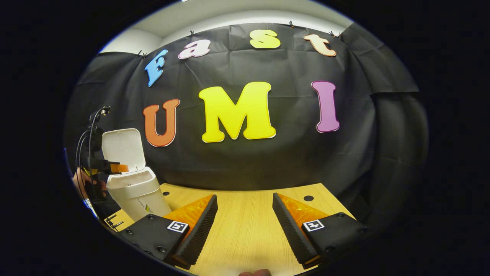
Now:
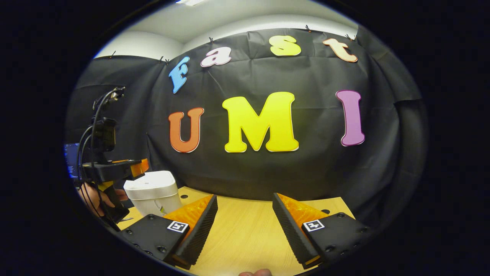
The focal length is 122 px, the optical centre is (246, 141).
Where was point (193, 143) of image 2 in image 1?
[169, 136]
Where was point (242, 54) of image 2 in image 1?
[221, 46]
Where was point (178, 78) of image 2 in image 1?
[154, 70]
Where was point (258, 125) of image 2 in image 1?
[235, 114]
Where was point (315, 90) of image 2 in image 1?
[291, 80]
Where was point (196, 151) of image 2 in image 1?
[172, 144]
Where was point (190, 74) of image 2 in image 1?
[166, 66]
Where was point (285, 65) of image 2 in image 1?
[263, 57]
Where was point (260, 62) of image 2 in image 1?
[239, 54]
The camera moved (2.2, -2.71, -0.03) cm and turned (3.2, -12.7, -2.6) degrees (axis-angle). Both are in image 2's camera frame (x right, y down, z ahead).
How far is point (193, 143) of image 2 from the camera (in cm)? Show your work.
In image 1: (169, 136)
Lens distortion: too large to triangulate
Estimated depth ≈ 68.5 cm
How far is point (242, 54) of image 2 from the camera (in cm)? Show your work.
In image 1: (221, 46)
Lens distortion: too large to triangulate
Estimated depth ≈ 58.5 cm
